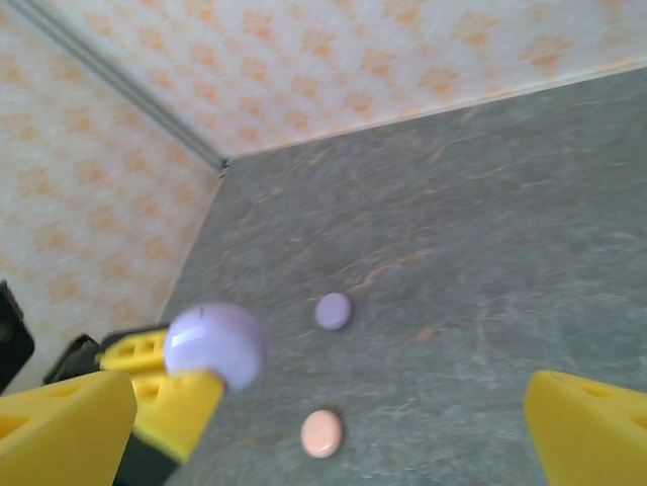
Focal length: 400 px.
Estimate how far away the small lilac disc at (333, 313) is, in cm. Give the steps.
Actual size ≈ 4.8 cm
Endpoints: (333, 293), (333, 329)
Size in the image = 329 - 293 = 36 px
Distance = focal length * actual size / size in the image = 400 * 4.8 / 36 = 53.3 cm
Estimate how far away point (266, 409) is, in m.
0.521
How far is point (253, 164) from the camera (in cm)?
84.8
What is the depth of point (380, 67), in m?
0.595
